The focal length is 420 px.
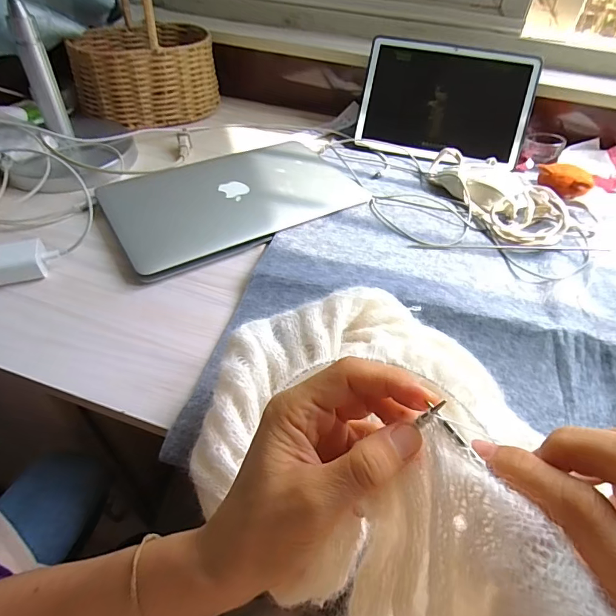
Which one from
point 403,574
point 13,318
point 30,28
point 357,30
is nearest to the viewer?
point 403,574

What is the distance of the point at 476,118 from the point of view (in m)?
0.62

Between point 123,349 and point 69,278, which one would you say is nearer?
point 123,349

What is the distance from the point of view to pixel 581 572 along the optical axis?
0.14 meters

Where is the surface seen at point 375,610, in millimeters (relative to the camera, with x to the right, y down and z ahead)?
(30, 135, 187)

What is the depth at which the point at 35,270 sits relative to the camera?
1.398 ft

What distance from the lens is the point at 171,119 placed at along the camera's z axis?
689mm

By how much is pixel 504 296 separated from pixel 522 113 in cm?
33.7

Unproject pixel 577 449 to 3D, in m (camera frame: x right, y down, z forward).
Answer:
(0.098, 0.051, 0.152)

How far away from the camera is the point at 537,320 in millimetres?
397

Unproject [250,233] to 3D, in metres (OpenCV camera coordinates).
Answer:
(-0.068, -0.087, 0.493)

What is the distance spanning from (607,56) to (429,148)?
0.28m

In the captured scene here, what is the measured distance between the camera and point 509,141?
61.3cm

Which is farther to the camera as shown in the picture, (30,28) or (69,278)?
(30,28)

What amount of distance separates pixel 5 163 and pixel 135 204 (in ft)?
0.67

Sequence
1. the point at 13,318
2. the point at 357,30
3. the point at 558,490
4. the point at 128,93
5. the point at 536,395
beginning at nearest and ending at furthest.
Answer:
the point at 558,490
the point at 536,395
the point at 13,318
the point at 128,93
the point at 357,30

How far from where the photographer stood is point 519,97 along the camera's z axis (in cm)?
60.1

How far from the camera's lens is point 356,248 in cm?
48.2

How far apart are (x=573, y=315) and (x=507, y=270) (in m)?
0.08

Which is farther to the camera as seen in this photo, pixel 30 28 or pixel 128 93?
pixel 128 93

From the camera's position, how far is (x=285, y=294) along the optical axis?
1.368 ft

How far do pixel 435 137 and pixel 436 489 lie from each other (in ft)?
1.92

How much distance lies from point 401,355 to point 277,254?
0.707 ft
